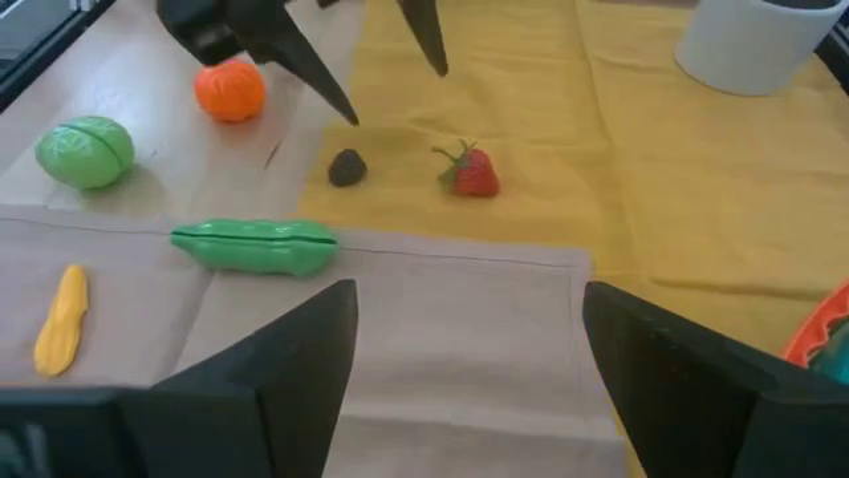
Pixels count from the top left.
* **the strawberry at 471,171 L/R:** right
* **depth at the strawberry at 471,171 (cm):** 28.7
